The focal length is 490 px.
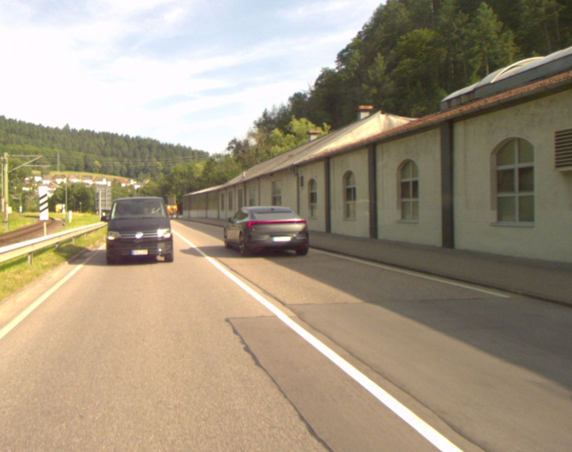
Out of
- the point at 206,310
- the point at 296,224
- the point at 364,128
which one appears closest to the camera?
the point at 206,310

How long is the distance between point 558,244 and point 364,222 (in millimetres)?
9771

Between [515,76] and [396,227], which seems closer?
[396,227]

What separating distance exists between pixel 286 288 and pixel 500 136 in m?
7.67

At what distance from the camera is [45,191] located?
21.1m

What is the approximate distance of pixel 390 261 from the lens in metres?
14.9

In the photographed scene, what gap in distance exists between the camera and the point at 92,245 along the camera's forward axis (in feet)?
65.4

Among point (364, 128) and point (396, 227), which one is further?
point (364, 128)

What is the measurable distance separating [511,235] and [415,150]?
5.16 m

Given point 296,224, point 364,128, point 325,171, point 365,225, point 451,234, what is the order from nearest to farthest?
point 296,224 → point 451,234 → point 365,225 → point 325,171 → point 364,128

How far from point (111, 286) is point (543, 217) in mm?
10006

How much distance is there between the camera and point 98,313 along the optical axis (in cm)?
753

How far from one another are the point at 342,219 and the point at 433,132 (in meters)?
7.93

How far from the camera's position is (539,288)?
1067 cm

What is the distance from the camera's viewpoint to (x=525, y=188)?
1429cm

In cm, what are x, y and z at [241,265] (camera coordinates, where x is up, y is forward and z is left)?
(-113, 1453, 144)

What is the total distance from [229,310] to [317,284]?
3.27 meters

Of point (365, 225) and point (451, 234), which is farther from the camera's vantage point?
point (365, 225)

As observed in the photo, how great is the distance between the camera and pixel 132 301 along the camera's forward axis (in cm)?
858

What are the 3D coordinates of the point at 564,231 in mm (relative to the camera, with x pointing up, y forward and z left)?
(-82, 12936, -5663)

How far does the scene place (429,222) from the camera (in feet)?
58.6

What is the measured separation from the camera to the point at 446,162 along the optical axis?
653 inches

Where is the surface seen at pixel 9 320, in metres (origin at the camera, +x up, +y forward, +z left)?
(-1.51, 6.85, 4.29)
